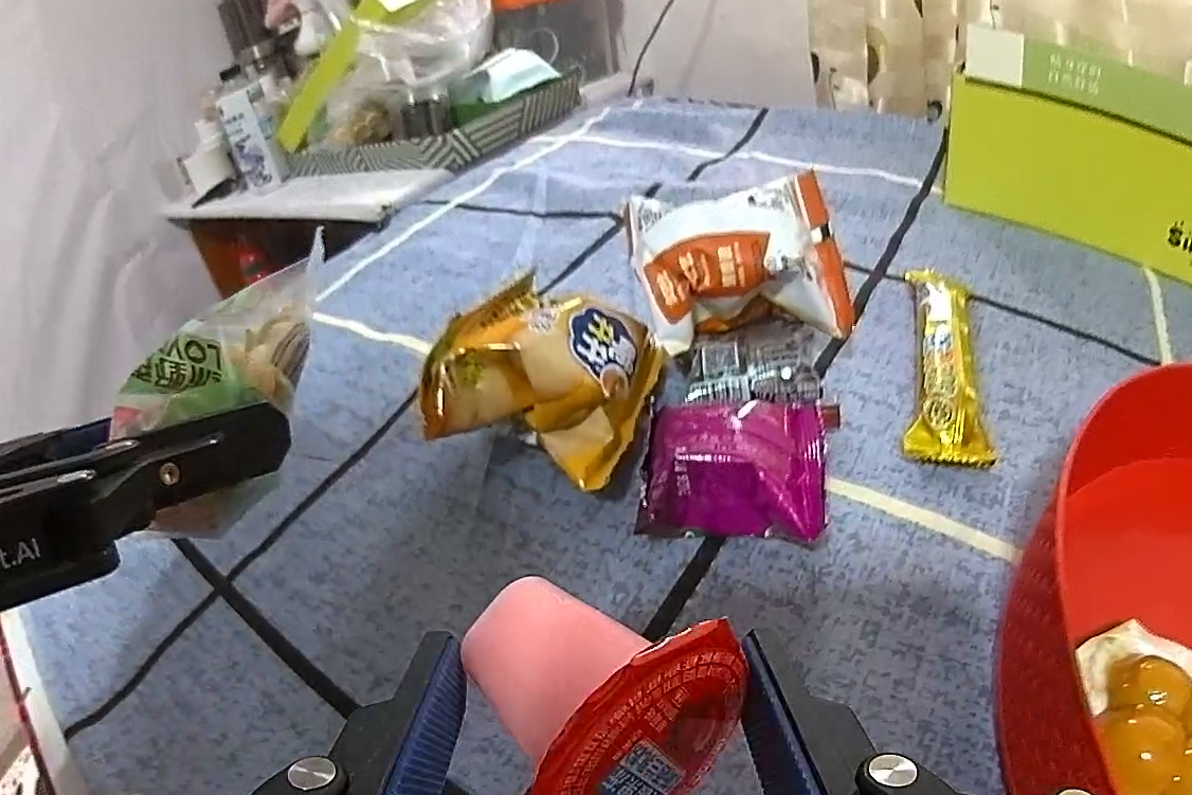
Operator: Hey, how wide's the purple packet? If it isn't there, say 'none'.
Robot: approximately 5.8cm
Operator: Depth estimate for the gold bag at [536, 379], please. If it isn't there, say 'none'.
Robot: approximately 21.7cm
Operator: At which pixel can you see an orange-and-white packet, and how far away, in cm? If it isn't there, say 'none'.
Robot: [738, 263], 24.1cm
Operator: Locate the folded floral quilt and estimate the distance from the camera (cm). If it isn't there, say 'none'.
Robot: none
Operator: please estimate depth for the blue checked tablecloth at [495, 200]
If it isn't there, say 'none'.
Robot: approximately 46.7cm
